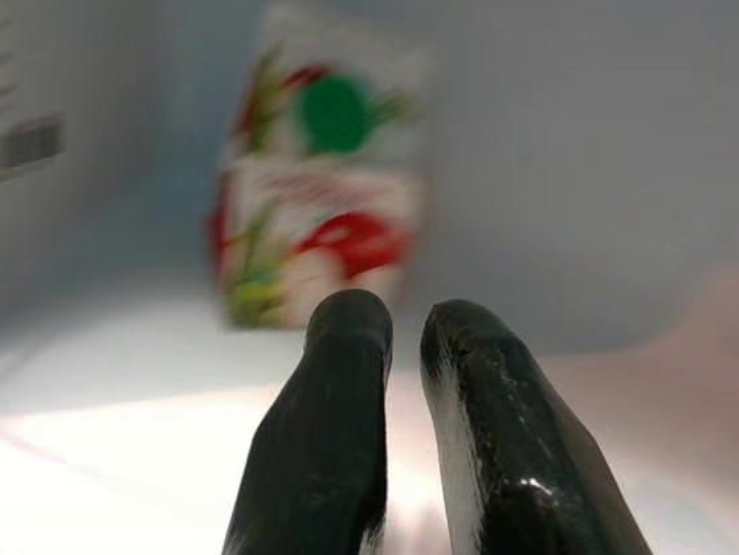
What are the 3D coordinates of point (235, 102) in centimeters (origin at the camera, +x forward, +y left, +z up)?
(26.0, 6.6, 8.6)

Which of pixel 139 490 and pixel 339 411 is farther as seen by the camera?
pixel 139 490

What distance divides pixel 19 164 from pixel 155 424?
0.117 metres

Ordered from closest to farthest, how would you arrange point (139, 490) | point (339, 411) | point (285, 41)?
point (339, 411), point (139, 490), point (285, 41)

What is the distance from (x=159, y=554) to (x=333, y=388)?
0.103m

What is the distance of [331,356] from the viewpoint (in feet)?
0.233

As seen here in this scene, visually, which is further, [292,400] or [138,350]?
[138,350]

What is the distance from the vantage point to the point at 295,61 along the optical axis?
0.658 ft

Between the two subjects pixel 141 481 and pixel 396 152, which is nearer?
pixel 141 481

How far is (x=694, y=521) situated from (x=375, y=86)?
0.185 m

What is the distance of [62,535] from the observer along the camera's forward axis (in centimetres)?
13.6

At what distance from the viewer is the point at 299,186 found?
0.696 feet

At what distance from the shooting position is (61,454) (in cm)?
15.2

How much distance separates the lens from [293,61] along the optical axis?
201 mm

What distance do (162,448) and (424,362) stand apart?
3.93 inches

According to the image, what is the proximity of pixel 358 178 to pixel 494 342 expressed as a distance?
0.478ft

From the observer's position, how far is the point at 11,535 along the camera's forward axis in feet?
0.444

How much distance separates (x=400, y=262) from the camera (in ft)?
0.775

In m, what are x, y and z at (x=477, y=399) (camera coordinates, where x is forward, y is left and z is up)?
(0.068, -0.013, -0.015)

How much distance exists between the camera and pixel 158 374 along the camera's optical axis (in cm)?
18.3

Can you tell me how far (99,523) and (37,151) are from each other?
0.146 meters

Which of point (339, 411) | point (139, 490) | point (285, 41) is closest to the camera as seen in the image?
point (339, 411)

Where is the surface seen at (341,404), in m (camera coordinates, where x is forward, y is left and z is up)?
(0.063, 0.003, -0.015)
